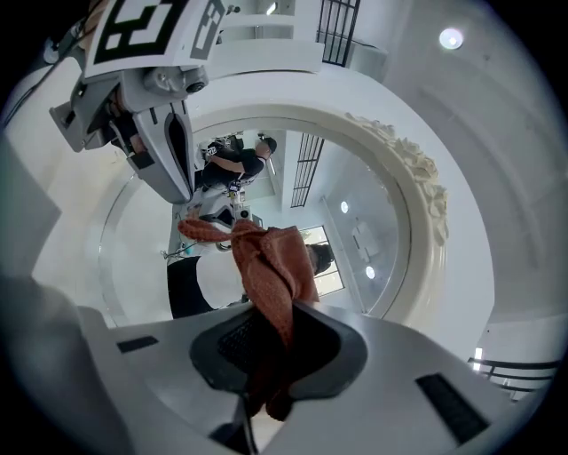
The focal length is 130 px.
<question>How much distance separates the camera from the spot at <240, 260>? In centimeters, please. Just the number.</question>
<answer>9.9</answer>
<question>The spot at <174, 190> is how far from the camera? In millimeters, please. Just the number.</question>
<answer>106</answer>
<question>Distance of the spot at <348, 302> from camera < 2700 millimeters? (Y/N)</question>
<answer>N</answer>
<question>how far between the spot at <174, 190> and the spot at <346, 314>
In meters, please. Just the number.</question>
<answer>0.173</answer>
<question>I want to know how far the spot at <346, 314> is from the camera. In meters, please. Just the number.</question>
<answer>0.070</answer>
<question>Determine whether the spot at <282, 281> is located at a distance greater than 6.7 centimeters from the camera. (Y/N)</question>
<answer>Y</answer>
